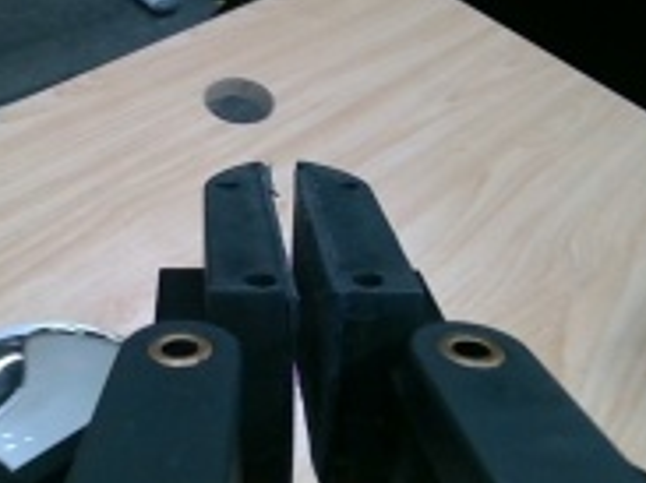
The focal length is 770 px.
I'd like the distance from the camera to point [630, 146]. A rough figure will do.
Answer: Approximately 59 cm.
I'd like the distance from the camera to point [58, 79]. A rough figure will do.
Answer: Approximately 146 cm.
I'd like the distance from the camera to point [273, 156]. A rough figure will do.
Answer: Approximately 50 cm.
